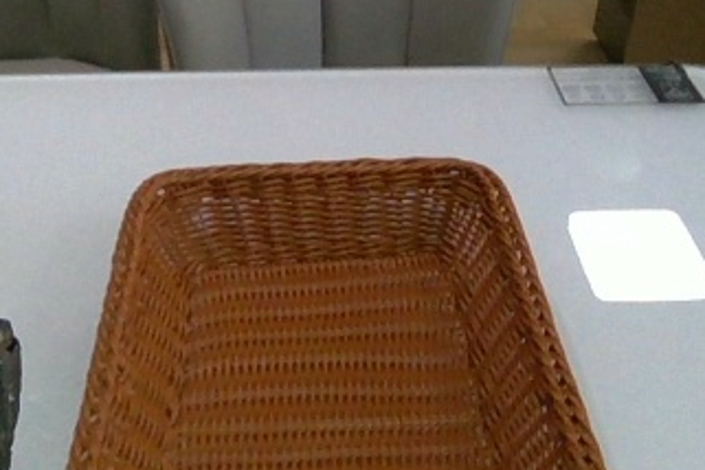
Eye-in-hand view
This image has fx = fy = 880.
Prompt: Moving forward 500 mm along where it's aimed, does the hand stay short of the brown basket located at (337, 466)?
Response: no

